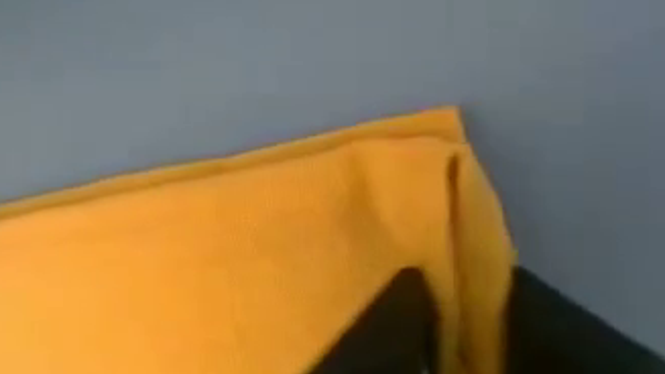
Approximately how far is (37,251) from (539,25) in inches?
3.79

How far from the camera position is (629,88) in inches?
3.76

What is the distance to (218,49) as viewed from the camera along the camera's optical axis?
11.6cm

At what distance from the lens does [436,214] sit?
0.10m

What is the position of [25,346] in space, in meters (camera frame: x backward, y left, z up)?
(-0.128, 0.056, -0.030)

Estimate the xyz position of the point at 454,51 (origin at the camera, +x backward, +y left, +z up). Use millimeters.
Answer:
(-103, -20, 21)

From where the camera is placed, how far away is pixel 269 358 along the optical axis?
116mm

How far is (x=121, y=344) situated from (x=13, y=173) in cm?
4.1

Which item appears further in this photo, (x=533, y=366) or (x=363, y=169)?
(x=363, y=169)

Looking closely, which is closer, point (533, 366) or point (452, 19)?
point (533, 366)

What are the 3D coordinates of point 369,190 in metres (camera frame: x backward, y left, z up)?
(-0.108, -0.006, 0.000)

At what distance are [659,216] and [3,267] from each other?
115mm

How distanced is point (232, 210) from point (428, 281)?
1.40 inches

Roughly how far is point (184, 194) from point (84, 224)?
0.02 meters

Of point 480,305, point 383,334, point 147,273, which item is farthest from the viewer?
point 147,273

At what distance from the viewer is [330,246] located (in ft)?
0.37

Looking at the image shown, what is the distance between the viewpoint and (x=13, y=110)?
13.2 centimetres

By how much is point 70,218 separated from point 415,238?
6.2cm

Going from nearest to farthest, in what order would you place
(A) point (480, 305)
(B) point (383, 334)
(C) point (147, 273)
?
(B) point (383, 334)
(A) point (480, 305)
(C) point (147, 273)

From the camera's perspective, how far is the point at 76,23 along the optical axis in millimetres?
124

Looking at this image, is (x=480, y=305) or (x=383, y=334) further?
(x=480, y=305)

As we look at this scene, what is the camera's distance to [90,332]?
12.4 cm

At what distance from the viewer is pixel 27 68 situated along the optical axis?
0.423 feet
